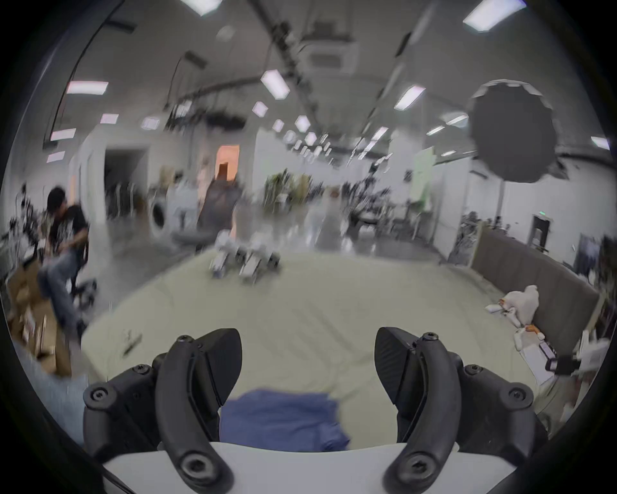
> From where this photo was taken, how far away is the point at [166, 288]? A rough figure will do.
Maybe 65 cm.
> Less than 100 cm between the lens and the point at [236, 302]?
yep
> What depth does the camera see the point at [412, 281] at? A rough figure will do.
Looks like 87 cm.
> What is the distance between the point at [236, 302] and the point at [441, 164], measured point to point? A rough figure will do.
Looks like 421 cm.
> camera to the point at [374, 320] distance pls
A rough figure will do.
I'd estimate 60 cm.
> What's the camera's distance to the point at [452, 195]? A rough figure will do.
I'd say 246 cm.
